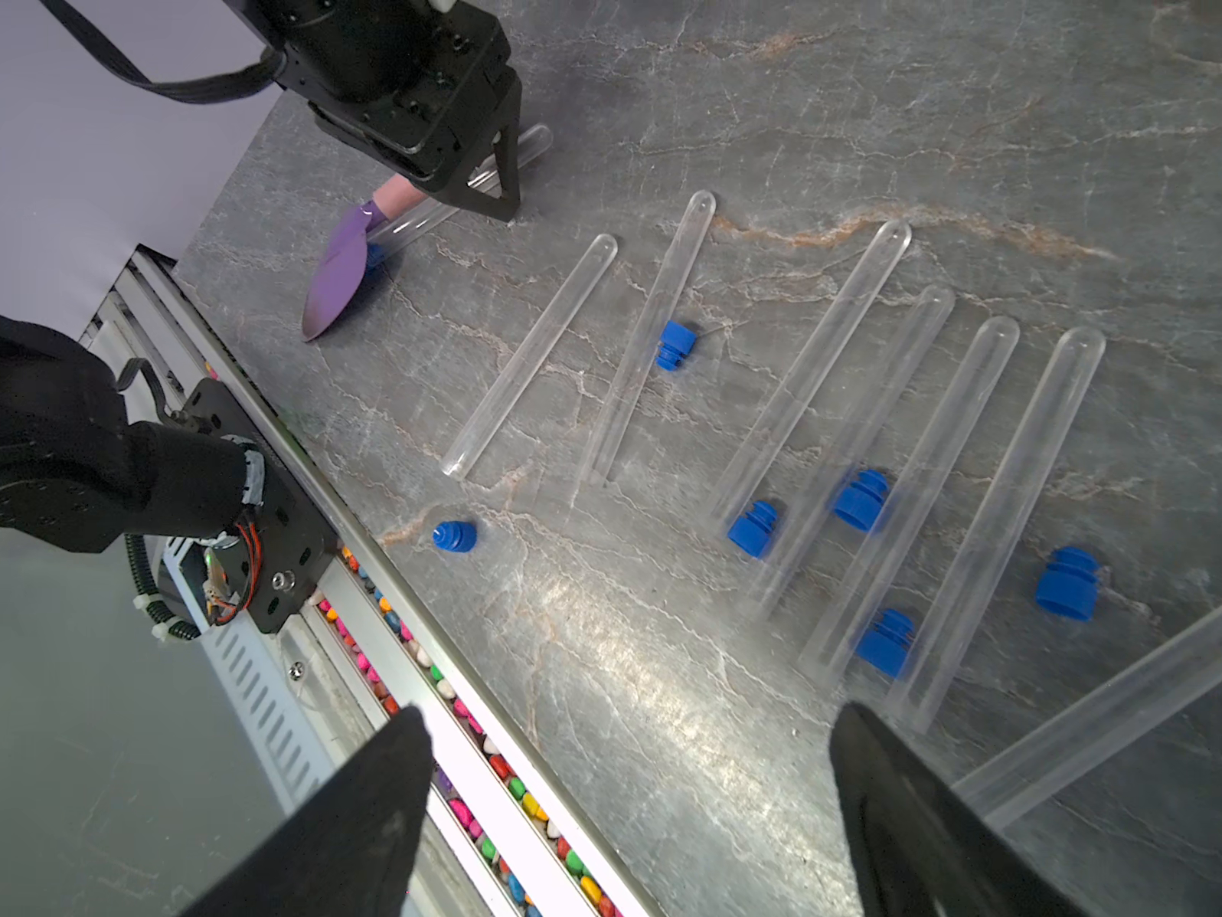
I need the length of the blue stopper at [1070, 579]. Reply in plain English.
From one end to the other, the blue stopper at [1070, 579] is roughly 0.9 inches.
